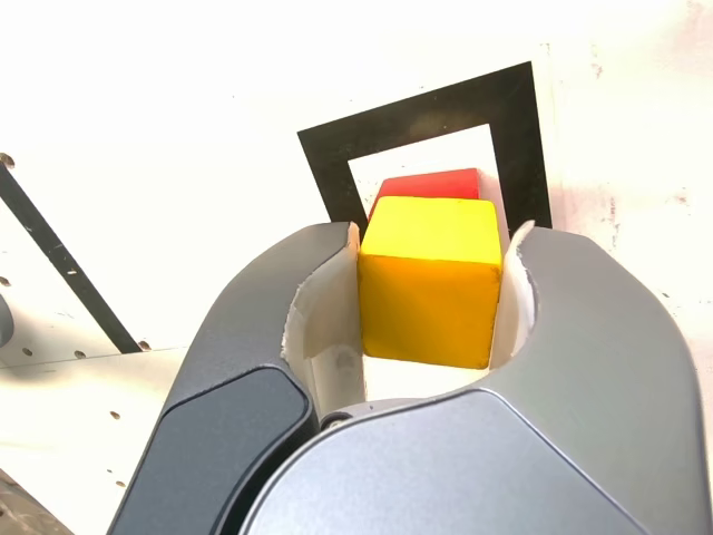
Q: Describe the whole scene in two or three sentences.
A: The view looks past a grey two-fingered gripper with pale inner pads at a yellow block between its fingers. Behind that is a red block, partly hidden, inside a black outline on a white surface. The surface is brightly lit, has small holes and scuffs, and carries another black strip on the left.
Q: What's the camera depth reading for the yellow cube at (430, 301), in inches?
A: 4.5 inches
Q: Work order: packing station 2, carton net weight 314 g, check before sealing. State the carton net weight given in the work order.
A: The carton net weight is 314 g.
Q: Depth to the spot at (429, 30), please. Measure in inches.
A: 6.3 inches
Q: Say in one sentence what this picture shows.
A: A grey gripper has its fingers around a yellow cube, with a red block just behind it on a white surface marked with black lines.
